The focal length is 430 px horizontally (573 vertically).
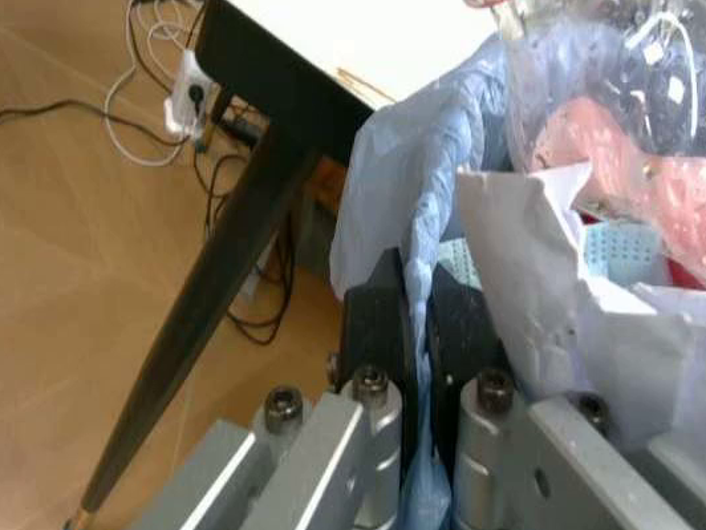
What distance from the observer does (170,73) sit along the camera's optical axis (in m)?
1.237

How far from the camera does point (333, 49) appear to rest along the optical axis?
0.813 feet

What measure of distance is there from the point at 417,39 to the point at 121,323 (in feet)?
2.575

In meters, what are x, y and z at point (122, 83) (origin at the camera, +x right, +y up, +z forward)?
(-0.595, 0.352, 1.133)

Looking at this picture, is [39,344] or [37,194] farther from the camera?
[37,194]

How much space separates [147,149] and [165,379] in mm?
755

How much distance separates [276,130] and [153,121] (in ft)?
3.128

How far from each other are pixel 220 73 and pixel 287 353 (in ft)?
2.777

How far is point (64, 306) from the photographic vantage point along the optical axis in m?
0.829

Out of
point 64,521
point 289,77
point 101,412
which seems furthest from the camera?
point 101,412

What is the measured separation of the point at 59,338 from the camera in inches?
31.43

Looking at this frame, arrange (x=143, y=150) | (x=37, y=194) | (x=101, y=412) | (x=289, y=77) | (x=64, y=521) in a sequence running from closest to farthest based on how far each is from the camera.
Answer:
1. (x=289, y=77)
2. (x=64, y=521)
3. (x=101, y=412)
4. (x=37, y=194)
5. (x=143, y=150)

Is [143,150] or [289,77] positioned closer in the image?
[289,77]

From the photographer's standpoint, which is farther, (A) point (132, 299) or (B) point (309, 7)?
(A) point (132, 299)

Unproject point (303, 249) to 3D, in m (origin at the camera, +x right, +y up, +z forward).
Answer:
(-0.134, 0.030, 1.178)

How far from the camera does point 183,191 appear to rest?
1.086m

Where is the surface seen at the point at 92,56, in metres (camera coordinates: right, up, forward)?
(-0.662, 0.397, 1.116)

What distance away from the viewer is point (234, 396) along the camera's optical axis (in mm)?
937

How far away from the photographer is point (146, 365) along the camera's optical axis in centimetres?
47.3

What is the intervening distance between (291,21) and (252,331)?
85.3 cm

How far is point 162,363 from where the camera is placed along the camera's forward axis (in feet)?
1.503

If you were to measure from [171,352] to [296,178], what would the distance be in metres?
0.216

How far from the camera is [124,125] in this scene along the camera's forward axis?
1.077 metres
